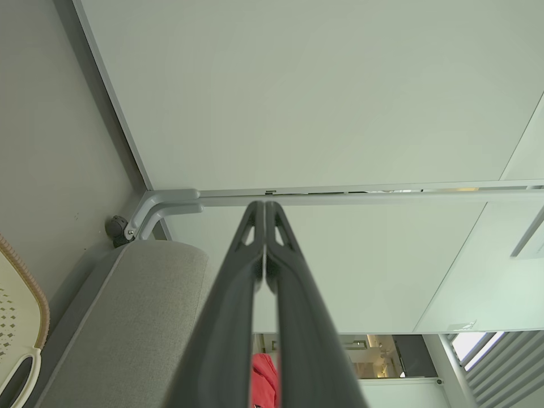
(1) how far is the surface at (0, 85) from the surface at (382, 375) in real life
In millimetres, please. Roughly is fine. Just the number.
Solution: 5115
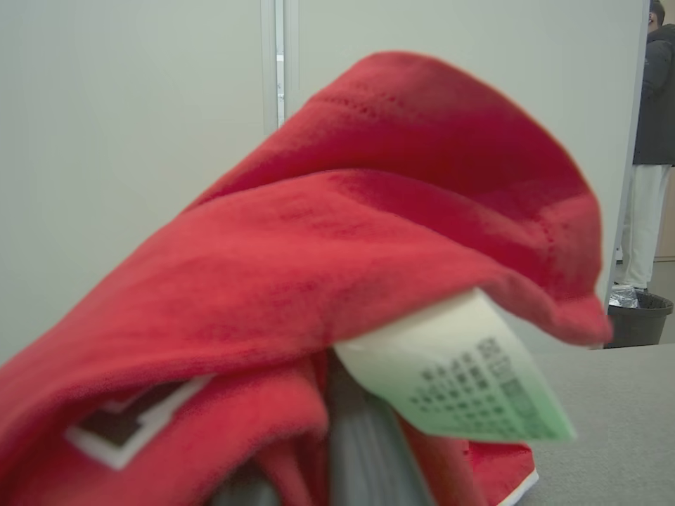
(2) how far is the surface at (626, 367) from the surface at (152, 187) in real life
In millimetres, please. Roughly is fine. Just the number.
Solution: 960
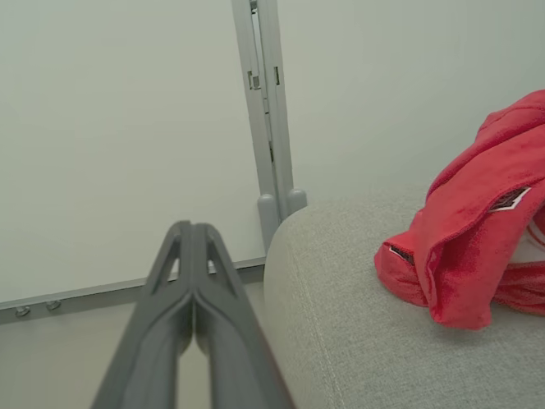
(3) how far is the surface at (94, 267) from the surface at (455, 164) in real life
In millimetres, please. Roughly is fine. Just the number.
Solution: 781
